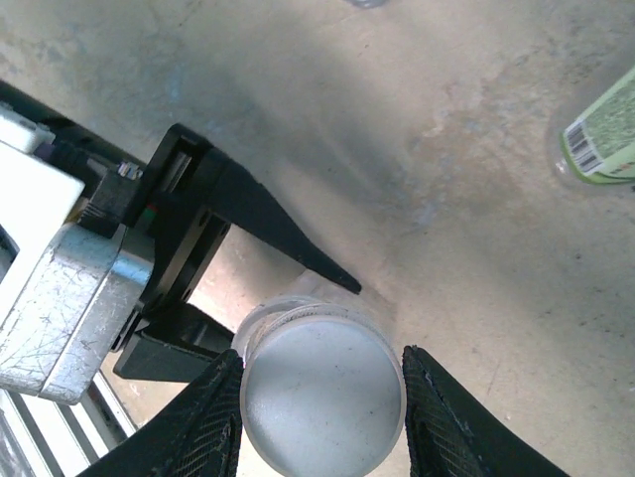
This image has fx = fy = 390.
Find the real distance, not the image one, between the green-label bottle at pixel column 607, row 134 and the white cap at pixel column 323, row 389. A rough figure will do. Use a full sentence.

A straight line from the green-label bottle at pixel column 607, row 134 to the white cap at pixel column 323, row 389 would be 194 mm long.

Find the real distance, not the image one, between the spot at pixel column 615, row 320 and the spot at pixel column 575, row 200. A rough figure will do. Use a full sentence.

A straight line from the spot at pixel column 615, row 320 to the spot at pixel column 575, row 200 would be 79 mm long.

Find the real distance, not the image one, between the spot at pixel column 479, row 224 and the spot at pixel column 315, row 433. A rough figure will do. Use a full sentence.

A straight line from the spot at pixel column 479, row 224 to the spot at pixel column 315, row 433 would be 213 mm long.

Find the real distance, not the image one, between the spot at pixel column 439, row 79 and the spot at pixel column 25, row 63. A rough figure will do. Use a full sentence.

A straight line from the spot at pixel column 439, row 79 to the spot at pixel column 25, row 63 would be 361 mm long.

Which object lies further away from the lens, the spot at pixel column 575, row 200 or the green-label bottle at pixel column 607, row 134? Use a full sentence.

Of the pair the spot at pixel column 575, row 200 and the green-label bottle at pixel column 607, row 134, the one farther out is the spot at pixel column 575, row 200.

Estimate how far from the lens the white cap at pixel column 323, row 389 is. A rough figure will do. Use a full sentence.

The estimated depth of the white cap at pixel column 323, row 389 from the camera is 91 mm.

